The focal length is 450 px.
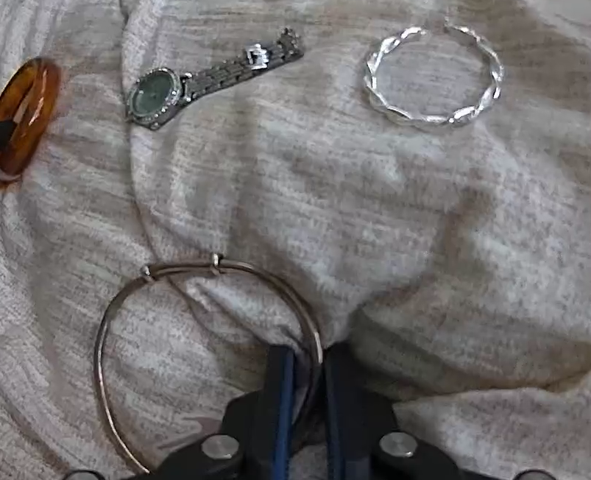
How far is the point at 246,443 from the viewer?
7.9cm

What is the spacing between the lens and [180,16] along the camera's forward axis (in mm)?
165

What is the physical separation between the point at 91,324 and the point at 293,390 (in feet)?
0.228

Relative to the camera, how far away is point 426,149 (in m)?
0.105

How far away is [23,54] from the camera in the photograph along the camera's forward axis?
0.209m

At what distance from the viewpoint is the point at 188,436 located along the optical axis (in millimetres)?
104

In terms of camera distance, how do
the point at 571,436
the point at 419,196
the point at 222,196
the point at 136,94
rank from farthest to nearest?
the point at 136,94
the point at 222,196
the point at 419,196
the point at 571,436

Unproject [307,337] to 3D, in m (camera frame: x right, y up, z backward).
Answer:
(0.003, -0.022, -0.103)

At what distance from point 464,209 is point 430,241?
0.42 inches

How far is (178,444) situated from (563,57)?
0.144 metres

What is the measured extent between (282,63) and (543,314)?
0.106m

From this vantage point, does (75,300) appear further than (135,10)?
No

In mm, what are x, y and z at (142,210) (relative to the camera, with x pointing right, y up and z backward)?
(-48, 9, -134)

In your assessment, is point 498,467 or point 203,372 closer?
point 498,467

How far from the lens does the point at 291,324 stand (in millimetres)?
104

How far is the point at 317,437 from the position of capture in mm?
96

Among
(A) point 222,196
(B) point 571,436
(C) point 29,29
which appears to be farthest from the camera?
(C) point 29,29

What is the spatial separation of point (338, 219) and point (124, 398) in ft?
0.250

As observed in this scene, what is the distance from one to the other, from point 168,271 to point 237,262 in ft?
0.074

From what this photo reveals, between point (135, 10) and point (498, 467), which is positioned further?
point (135, 10)

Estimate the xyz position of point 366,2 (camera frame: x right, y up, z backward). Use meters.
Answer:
(0.023, 0.079, -0.135)

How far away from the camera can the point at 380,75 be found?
121 mm

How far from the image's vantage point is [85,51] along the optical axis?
0.609ft
